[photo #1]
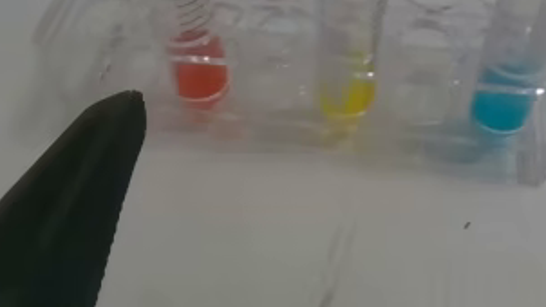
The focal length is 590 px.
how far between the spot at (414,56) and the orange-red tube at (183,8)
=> 137 millimetres
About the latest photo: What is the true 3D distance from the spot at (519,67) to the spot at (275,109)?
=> 125 millimetres
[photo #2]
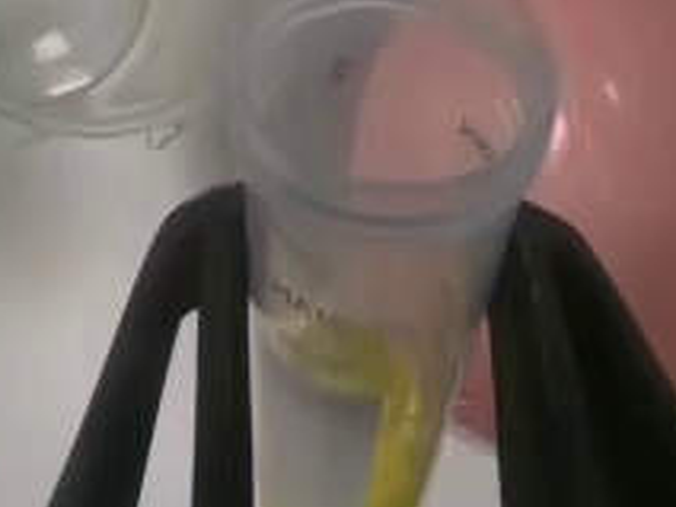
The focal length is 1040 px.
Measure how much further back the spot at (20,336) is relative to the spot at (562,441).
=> 197 millimetres
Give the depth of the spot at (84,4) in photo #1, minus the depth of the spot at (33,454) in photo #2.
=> 89 millimetres
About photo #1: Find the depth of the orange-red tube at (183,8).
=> 245 millimetres
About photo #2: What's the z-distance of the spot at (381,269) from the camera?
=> 111 millimetres
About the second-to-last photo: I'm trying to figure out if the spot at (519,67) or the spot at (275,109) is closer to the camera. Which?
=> the spot at (519,67)
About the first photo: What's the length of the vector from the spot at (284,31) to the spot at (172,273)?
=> 128 millimetres
